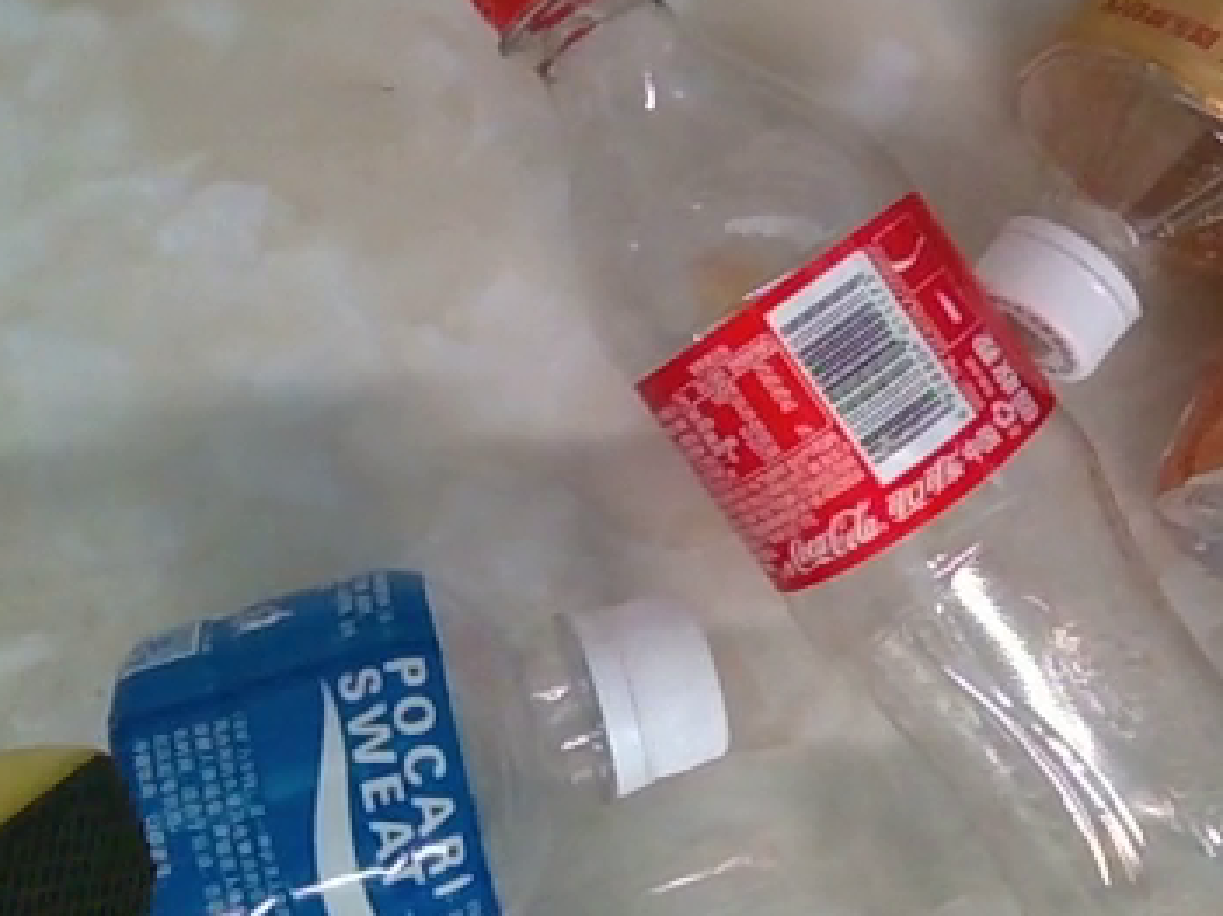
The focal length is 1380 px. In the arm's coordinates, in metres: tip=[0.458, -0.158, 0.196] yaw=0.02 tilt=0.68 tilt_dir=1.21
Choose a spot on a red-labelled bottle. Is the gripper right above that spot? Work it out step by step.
Red-labelled bottle: at (862, 388)
Spot straight below the gripper: (571, 673)
Offset right in the image ≈ 0.042 m
Offset up in the image ≈ 0.045 m
Image right, in the arm's axes = (cos(yaw), sin(yaw)) = (cos(0.02), sin(0.02)) = (1.000, 0.020)
Image up, in the arm's axes = (-sin(yaw), cos(yaw)) = (-0.020, 1.000)
Move = offset right × image right + offset up × image up = 0.042 × (1.000, 0.020) + 0.045 × (-0.020, 1.000) = (0.041, 0.046) m
New position = tip + move = (0.458, -0.158) + (0.041, 0.046) = (0.499, -0.112) m
Length of the move = √(0.041² + 0.046²) = 0.062 m
Lined up (within 0.02 m)? 0.062 ≥ 0.02, so no
